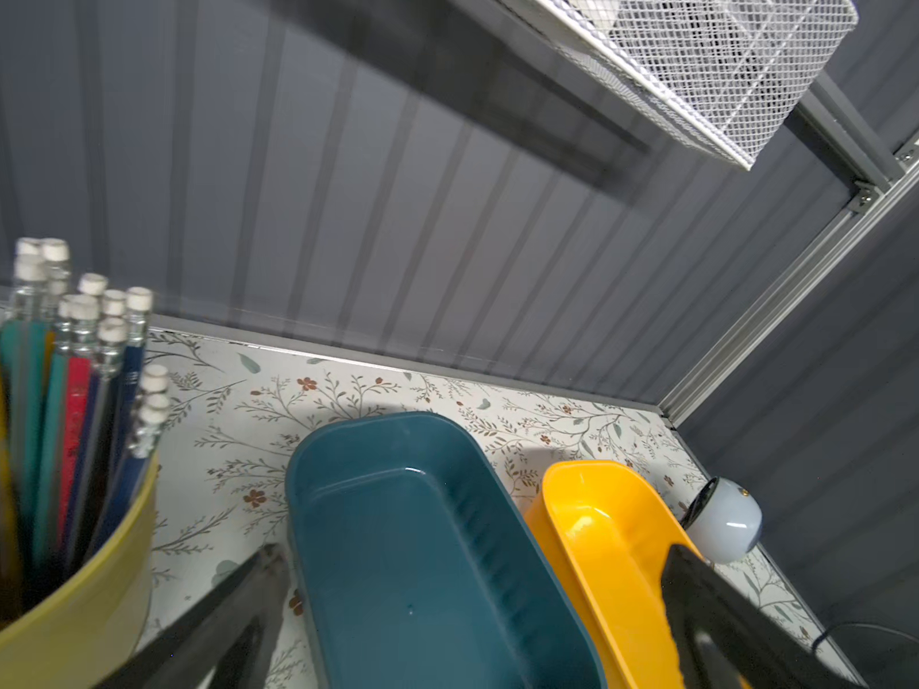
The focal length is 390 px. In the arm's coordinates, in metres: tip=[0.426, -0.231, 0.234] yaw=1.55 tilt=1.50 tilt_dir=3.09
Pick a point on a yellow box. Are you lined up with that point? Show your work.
Yellow box: pixel (68, 642)
Where the gripper would land if lowered vertically: below the image
Offset right in the image ≈ -0.091 m
Offset up in the image ≈ 0.000 m
Image right, in the arm's axes = (cos(yaw), sin(yaw)) = (cos(1.55), sin(1.55)) = (0.021, 1.000)
Image up, in the arm's axes = (-sin(yaw), cos(yaw)) = (-1.000, 0.021)
Move = offset right × image right + offset up × image up = -0.091 × (0.021, 1.000) + 0.000 × (-1.000, 0.021) = (-0.002, -0.091) m
New position = tip + move = (0.426, -0.231) + (-0.002, -0.091) = (0.424, -0.322) m
Length of the move = √((-0.002)² + (-0.091)²) = 0.091 m
Lined up (within 0.02 m)? 0.091 ≥ 0.02, so no
